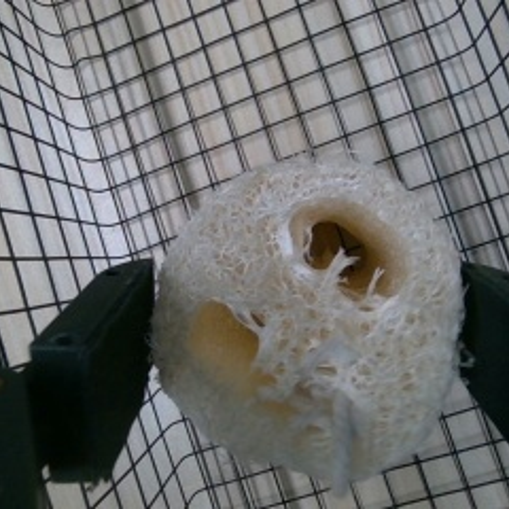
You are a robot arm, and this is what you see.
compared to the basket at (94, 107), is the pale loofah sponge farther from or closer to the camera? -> closer
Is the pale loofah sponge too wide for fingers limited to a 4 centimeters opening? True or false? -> true
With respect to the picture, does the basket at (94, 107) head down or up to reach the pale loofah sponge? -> down
